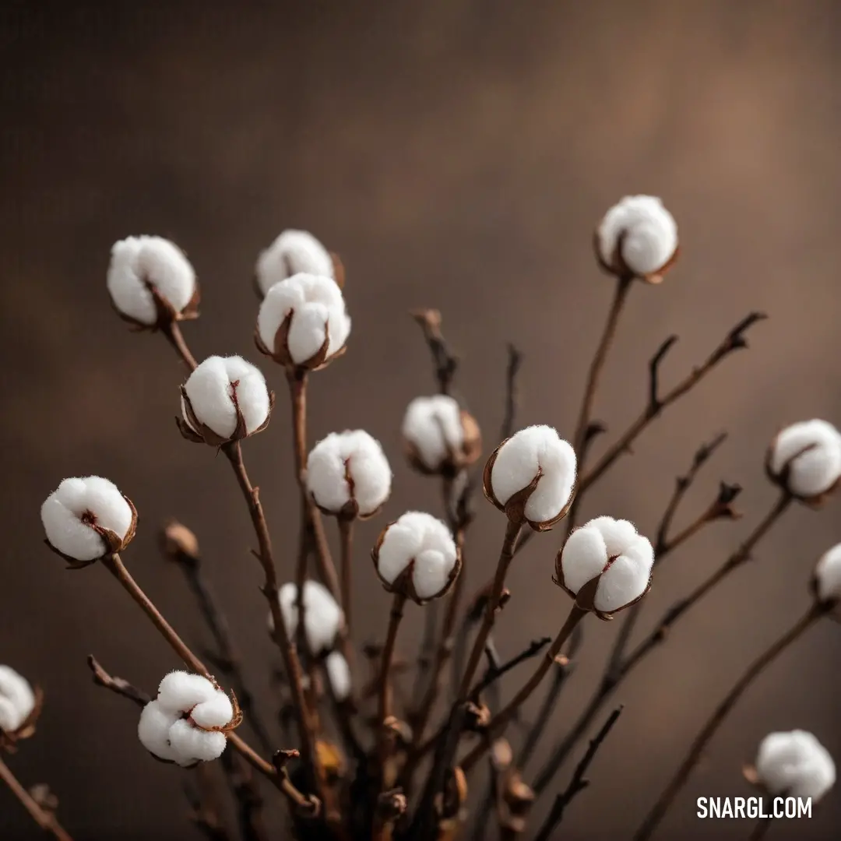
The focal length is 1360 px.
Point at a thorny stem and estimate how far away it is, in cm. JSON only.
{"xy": [275, 605], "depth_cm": 64.1}
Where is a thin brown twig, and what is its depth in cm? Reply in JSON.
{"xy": [654, 642], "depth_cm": 73.2}
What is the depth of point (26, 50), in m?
0.979
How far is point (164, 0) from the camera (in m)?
1.002
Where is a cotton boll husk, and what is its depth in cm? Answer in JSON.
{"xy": [527, 469], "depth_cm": 55.9}
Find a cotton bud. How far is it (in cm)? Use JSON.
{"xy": [606, 566], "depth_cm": 56.7}
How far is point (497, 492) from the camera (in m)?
0.567
